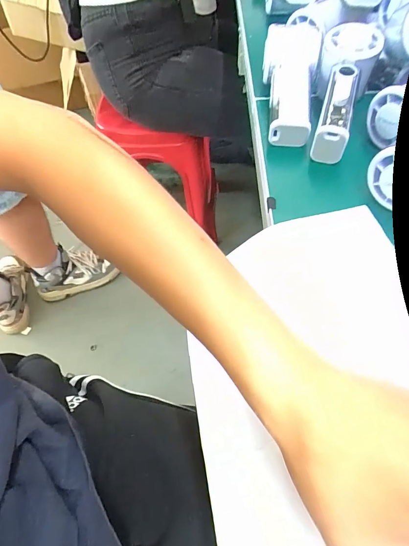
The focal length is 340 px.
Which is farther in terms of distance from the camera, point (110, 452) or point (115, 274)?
point (115, 274)

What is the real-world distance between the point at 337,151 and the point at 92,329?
3.039 ft

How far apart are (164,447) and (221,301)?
23.9 centimetres

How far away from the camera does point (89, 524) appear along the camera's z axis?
27.4 centimetres

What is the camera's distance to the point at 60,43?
3.737 feet

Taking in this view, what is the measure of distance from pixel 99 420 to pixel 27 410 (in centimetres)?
7.2

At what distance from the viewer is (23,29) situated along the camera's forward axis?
110.1 centimetres

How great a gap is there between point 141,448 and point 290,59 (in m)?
0.44

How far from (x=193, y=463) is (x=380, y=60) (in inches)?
18.30

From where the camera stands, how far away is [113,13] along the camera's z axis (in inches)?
25.31

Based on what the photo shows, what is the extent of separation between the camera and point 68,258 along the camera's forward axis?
103.8cm

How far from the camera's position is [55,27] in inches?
41.68

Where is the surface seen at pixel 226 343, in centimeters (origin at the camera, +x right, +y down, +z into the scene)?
(1.1, 3.4, 16.4)

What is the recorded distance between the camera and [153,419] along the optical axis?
0.35 metres

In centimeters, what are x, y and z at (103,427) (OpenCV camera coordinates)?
(-10.1, 15.5, 33.9)

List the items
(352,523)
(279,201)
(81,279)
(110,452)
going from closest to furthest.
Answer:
(352,523) < (110,452) < (279,201) < (81,279)

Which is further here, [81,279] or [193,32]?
[81,279]

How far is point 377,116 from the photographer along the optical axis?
12.62 inches

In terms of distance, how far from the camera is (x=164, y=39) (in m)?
0.70

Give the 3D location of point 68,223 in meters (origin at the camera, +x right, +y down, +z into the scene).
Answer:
(-0.088, -0.032, 0.219)

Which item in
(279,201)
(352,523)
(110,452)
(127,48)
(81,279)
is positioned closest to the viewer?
(352,523)

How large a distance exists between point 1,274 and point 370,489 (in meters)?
1.10

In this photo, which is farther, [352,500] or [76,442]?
[76,442]
